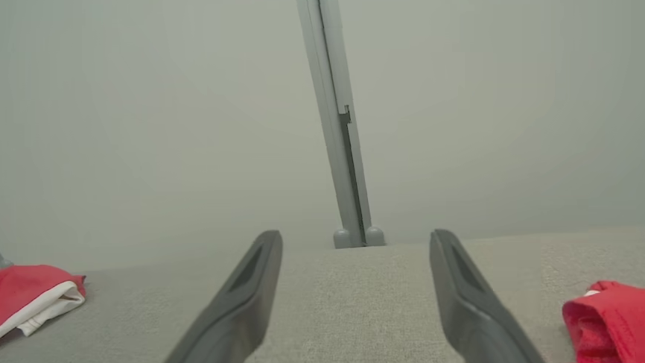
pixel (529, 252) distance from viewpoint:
0.38 meters
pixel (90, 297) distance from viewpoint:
0.47 meters
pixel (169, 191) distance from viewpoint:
0.87 meters
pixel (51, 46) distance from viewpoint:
0.80 meters
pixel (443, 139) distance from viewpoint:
0.69 meters
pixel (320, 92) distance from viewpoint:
0.71 meters
